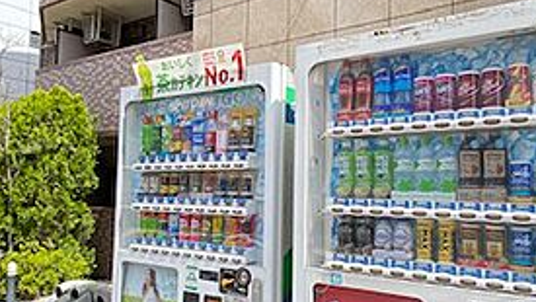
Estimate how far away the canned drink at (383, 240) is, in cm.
246.7
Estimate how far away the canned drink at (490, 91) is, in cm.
221.9
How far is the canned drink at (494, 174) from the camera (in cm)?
218.6
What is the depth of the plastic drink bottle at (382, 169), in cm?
254.9
